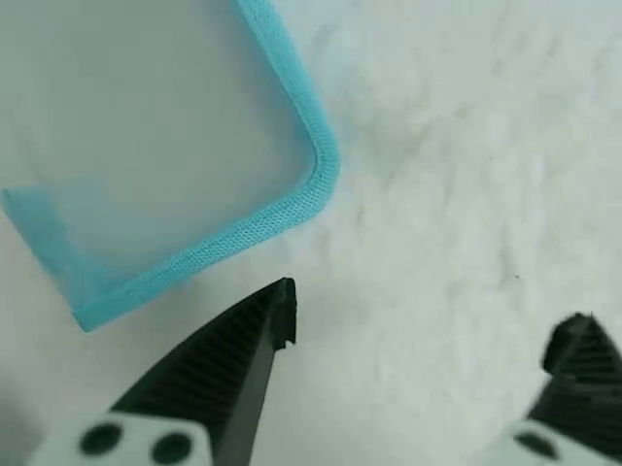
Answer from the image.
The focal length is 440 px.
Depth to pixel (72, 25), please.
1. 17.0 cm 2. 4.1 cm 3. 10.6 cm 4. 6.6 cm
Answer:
1
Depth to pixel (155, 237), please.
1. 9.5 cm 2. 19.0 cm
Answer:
2
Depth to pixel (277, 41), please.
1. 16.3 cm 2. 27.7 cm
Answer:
1
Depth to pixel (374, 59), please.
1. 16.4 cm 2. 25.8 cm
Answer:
1
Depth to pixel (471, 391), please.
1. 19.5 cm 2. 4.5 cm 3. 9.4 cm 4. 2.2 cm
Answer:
1
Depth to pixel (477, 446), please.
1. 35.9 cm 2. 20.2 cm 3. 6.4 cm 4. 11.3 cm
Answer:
2
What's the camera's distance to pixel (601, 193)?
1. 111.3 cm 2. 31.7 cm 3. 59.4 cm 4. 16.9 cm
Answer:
4
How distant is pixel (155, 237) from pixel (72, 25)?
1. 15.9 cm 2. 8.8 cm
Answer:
2
